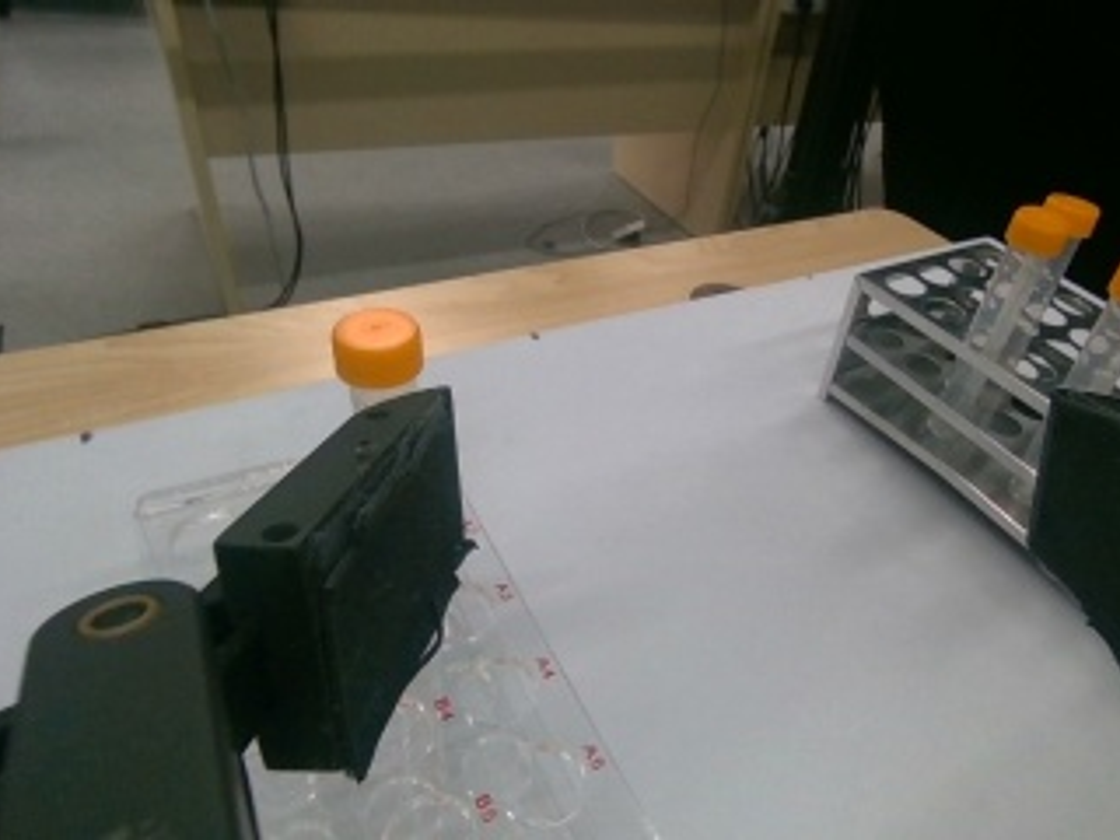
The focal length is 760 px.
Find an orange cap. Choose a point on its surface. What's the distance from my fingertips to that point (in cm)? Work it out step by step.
Where the fingertips would meet: pixel (735, 433), depth ≈ 11.2 cm
Orange cap: pixel (376, 334), depth ≈ 18.5 cm
Ahead = object depth - fingertip depth = 18.5 - 11.2 = 7.3 cm
Right of the fingertips ≈ -8.1 cm
Down from the fingertips ≈ -2.3 cm
Total distance = sqrt(ahead^2 + right^2 + down^2) = sqrt(7.3^2 + (-8.1)^2 + (-2.3)^2) = 11.1 cm
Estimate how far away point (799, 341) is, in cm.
44.1
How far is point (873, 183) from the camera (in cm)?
161.4
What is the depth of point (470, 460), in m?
0.327
